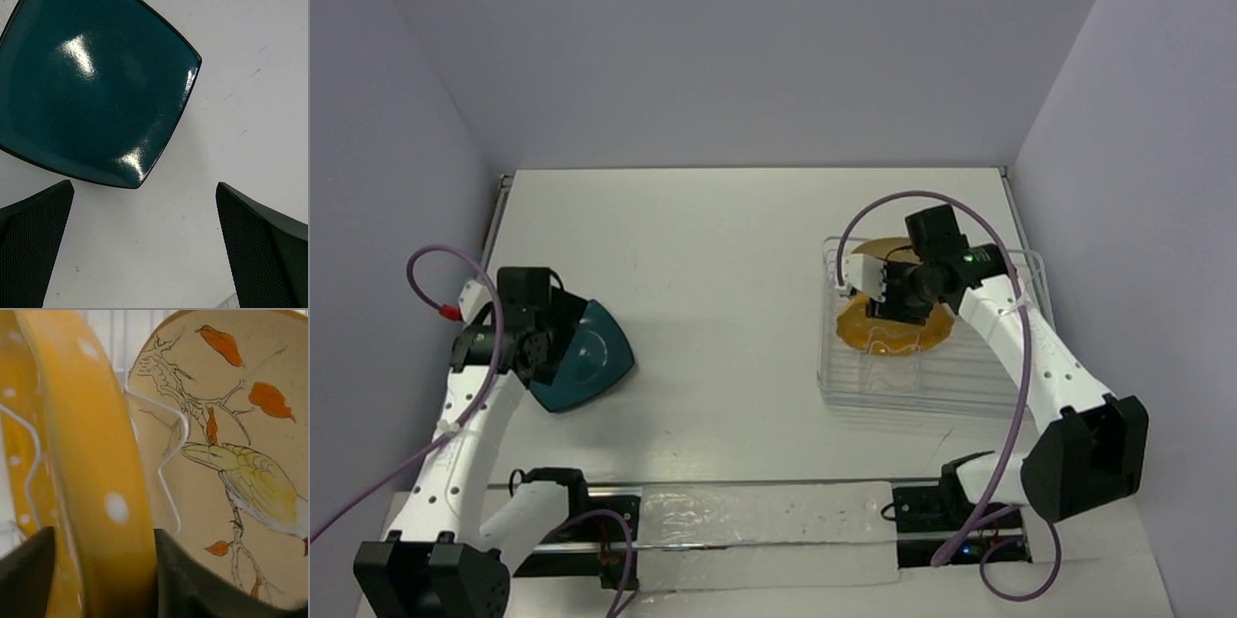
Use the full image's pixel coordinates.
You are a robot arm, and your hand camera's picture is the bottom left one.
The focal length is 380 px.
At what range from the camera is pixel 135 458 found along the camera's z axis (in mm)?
126

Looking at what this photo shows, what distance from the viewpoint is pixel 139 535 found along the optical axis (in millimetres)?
121

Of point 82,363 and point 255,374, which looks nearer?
point 82,363

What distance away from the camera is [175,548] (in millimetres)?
118

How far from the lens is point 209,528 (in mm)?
243

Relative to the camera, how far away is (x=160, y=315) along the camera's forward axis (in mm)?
276

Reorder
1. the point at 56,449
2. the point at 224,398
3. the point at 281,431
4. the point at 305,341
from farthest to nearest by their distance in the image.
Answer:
the point at 224,398 → the point at 281,431 → the point at 305,341 → the point at 56,449

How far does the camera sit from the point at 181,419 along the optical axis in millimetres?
236

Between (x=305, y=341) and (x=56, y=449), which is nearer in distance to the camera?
(x=56, y=449)

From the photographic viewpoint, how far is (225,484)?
0.741 feet

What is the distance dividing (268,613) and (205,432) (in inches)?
6.49

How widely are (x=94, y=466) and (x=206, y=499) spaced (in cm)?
13.7

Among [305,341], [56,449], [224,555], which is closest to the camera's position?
[56,449]

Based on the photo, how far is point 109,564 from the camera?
0.114 m

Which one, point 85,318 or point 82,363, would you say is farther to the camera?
point 85,318

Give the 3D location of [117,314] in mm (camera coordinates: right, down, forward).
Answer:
(-26, -102, 262)

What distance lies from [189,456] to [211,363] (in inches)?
2.36

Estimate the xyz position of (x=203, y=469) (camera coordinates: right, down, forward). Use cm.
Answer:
(3.0, 0.4, 23.6)

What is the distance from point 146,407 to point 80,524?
6.04 inches

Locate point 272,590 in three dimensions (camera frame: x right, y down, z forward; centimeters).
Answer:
(6.5, 6.9, 20.8)

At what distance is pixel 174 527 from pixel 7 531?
13.2 cm

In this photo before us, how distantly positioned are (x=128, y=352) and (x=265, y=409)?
0.404 ft

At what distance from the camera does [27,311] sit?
0.115 m
